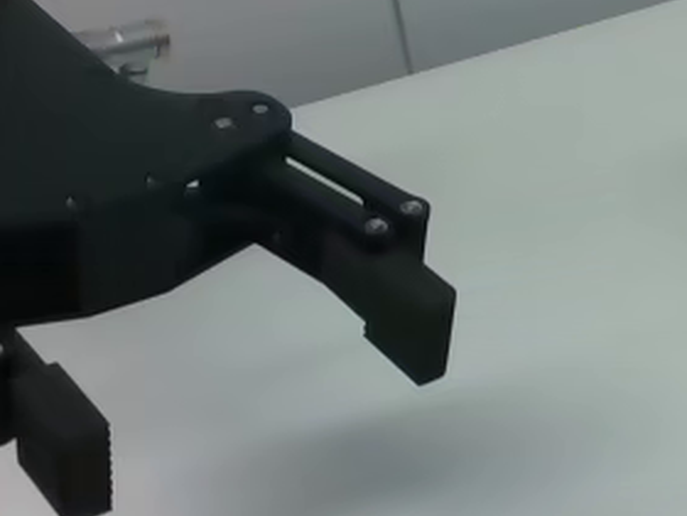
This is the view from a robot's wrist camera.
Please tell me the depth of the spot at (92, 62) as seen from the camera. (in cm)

Approximately 34.5 centimetres.

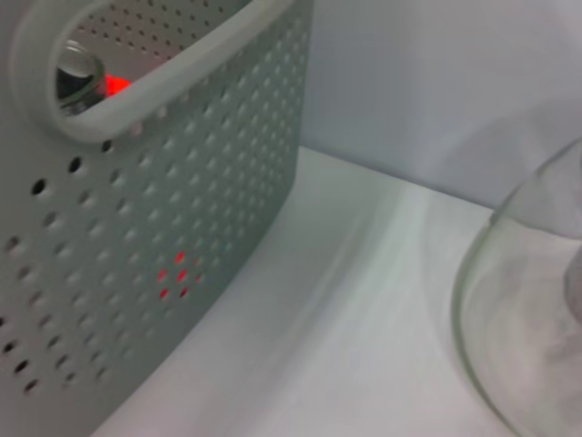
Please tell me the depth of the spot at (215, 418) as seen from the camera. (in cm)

Approximately 20.9 centimetres.

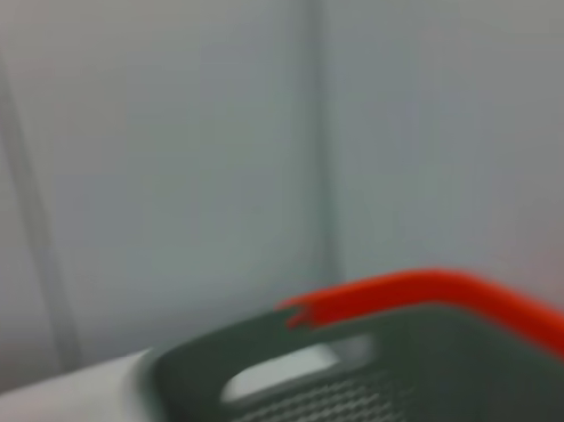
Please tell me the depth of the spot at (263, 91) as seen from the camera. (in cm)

Approximately 76.3 centimetres.

